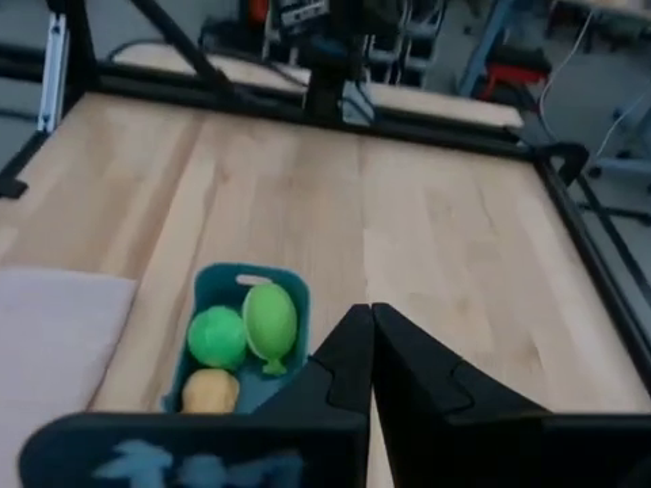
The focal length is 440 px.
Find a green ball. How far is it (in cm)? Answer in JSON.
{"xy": [217, 330], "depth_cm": 34.8}
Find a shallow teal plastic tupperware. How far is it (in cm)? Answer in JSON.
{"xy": [220, 290], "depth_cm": 39.8}
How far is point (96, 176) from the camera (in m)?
0.52
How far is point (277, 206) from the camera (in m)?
0.54
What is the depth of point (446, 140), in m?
0.69
